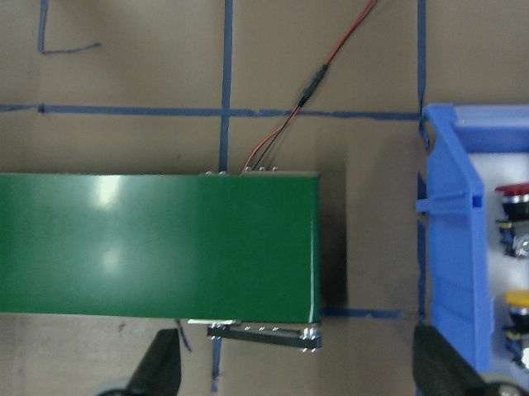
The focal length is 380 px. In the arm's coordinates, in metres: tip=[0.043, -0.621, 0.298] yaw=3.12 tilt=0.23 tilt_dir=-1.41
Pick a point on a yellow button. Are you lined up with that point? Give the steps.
Yellow button: at (517, 297)
Where the gripper would land: (289, 280)
Offset right in the image ≈ 0.239 m
Offset up in the image ≈ -0.024 m
Image right, in the arm's axes = (cos(yaw), sin(yaw)) = (cos(3.12), sin(3.12)) = (-1.000, 0.022)
Image up, in the arm's axes = (-sin(yaw), cos(yaw)) = (-0.022, -1.000)
Move = offset right · image right + offset up · image up = 0.239 · (-1.000, 0.022) + (-0.024) · (-0.022, -1.000) = (-0.238, 0.029) m
Target = tip + move = (0.043, -0.621) + (-0.238, 0.029) = (-0.195, -0.592) m
Length of the move = √((-0.238)² + 0.029²) = 0.240 m
Lined up (within 0.02 m)? 0.240 ≥ 0.02, so no
